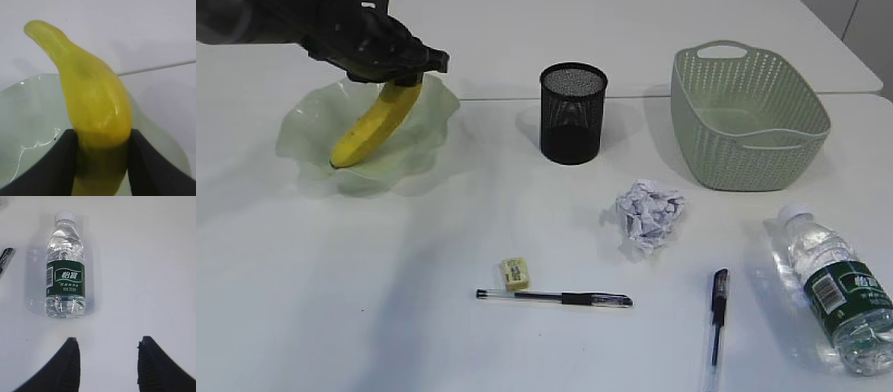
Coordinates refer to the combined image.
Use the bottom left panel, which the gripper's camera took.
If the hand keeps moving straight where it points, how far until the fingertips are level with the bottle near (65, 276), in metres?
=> around 0.235 metres
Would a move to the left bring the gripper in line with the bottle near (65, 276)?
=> yes
